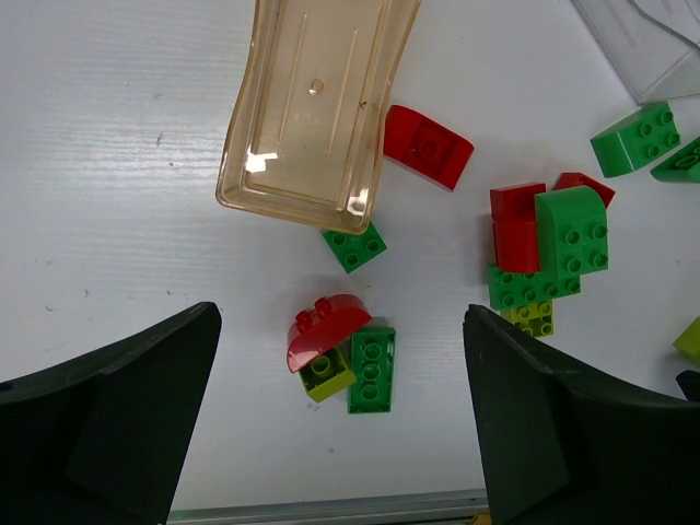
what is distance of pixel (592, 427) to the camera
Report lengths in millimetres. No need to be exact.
62 mm
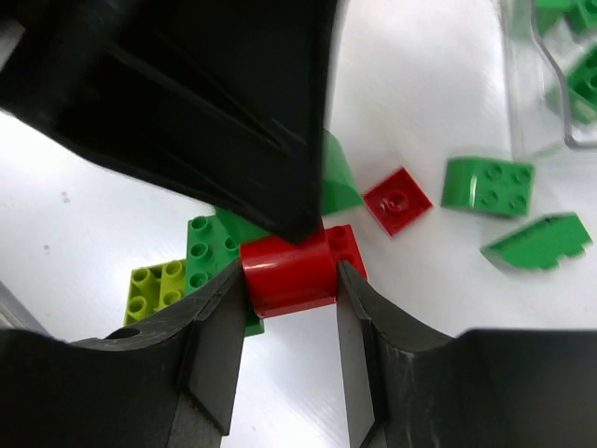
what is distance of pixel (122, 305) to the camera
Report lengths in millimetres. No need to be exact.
265 mm
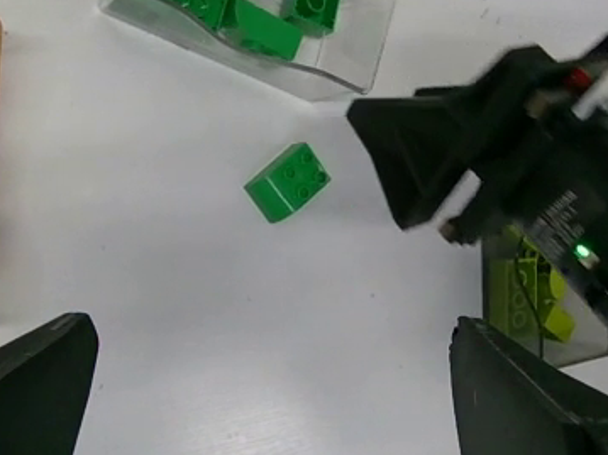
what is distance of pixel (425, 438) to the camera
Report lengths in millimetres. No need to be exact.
518 mm
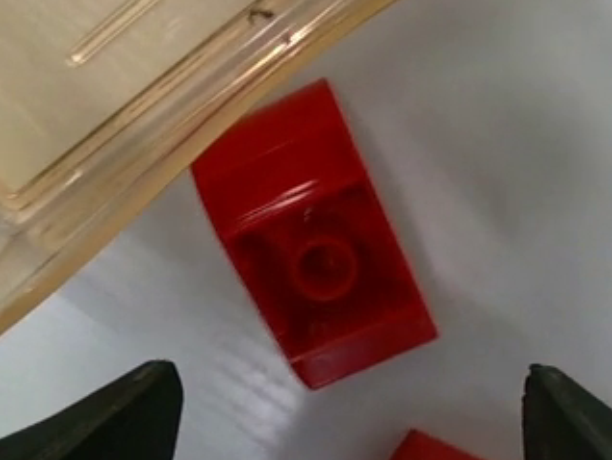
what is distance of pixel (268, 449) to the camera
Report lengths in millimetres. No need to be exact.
191 mm
